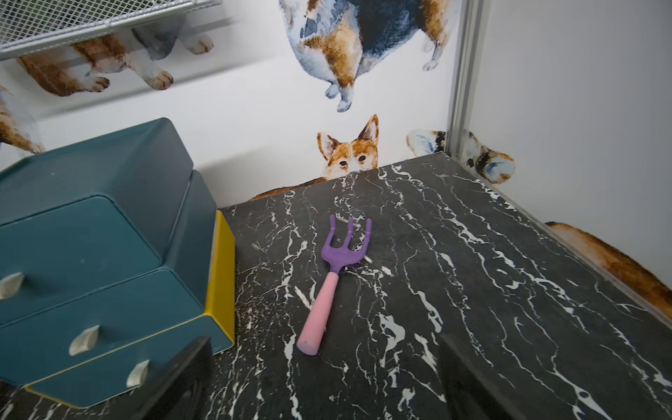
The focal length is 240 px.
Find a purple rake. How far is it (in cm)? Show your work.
Position in the image: (339, 257)
Endpoints: (317, 351), (352, 219)
Size in the image = √((352 - 317)² + (351 - 219)²) = 137 px
True size ≈ 20.9 cm
Depth = focal length · true size / size in the image = 240 · 20.9 / 137 = 36.6 cm
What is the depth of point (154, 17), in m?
0.307
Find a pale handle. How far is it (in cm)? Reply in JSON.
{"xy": [316, 322], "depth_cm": 28.2}
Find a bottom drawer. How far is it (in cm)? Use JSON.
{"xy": [94, 381], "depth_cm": 26.4}
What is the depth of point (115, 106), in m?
0.461
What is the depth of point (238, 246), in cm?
44.8
